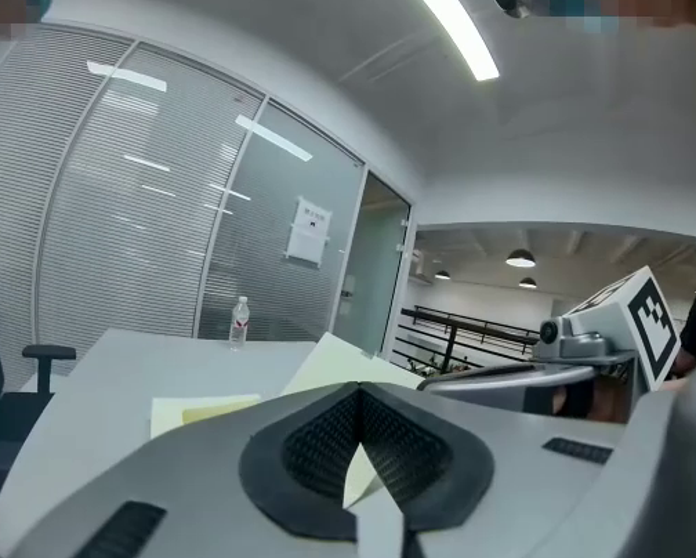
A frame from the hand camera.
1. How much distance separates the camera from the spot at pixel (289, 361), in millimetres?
808 mm
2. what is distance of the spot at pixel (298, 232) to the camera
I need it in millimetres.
1521 mm
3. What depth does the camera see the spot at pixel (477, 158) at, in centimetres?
208.8 cm
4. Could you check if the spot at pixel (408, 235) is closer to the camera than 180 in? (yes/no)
yes
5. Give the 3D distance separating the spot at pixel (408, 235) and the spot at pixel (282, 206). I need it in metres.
1.546 m
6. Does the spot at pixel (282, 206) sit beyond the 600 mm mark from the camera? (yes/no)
yes
